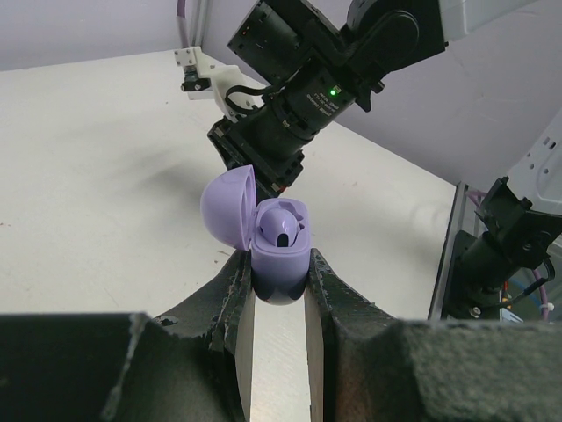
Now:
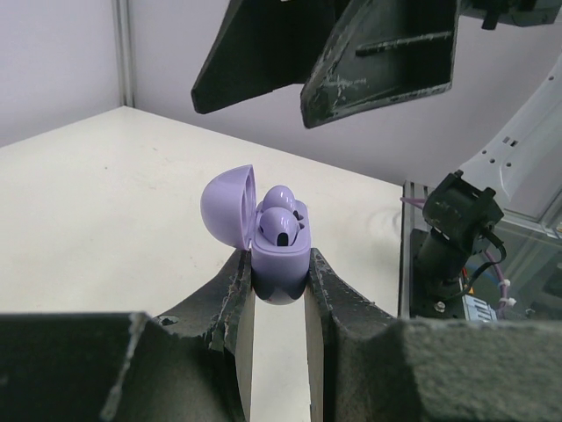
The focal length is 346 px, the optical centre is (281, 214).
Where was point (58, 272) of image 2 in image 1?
[108, 191]
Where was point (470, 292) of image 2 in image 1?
[508, 307]
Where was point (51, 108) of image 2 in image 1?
[123, 34]
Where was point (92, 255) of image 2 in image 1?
[142, 182]
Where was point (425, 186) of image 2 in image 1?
[480, 192]
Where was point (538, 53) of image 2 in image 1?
out of view
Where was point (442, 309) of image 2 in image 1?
[477, 314]
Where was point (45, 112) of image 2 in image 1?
[117, 36]
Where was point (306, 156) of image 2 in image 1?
[362, 134]
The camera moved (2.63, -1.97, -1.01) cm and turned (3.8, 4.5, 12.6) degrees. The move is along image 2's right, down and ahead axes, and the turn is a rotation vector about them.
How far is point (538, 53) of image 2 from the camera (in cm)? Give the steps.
In image 1: out of view, so can't triangulate
Depth by eye: about 60.2 cm
